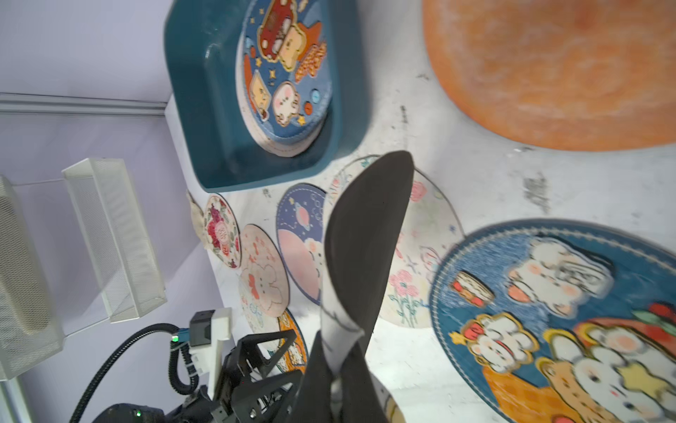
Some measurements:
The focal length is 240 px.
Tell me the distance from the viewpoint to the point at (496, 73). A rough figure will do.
7 in.
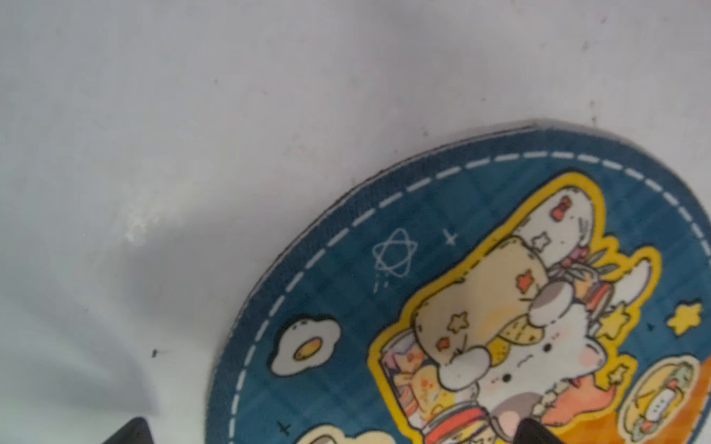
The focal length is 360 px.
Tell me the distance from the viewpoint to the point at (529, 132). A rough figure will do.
4 in.
